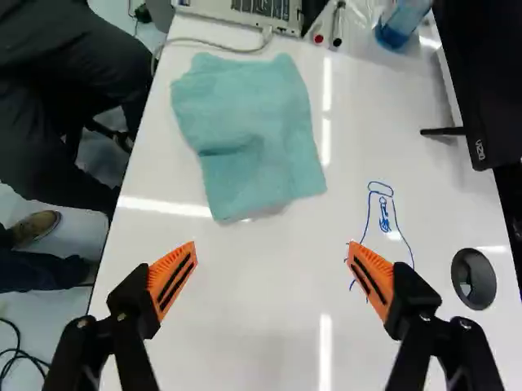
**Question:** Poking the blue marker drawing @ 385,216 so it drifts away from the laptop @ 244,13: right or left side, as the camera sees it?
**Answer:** left

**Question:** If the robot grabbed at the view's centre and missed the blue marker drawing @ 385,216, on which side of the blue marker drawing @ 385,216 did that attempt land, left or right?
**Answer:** left

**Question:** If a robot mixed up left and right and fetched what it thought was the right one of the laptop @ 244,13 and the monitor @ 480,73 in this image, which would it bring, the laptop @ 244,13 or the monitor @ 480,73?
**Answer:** the laptop

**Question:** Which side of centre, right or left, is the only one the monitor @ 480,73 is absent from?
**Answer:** left

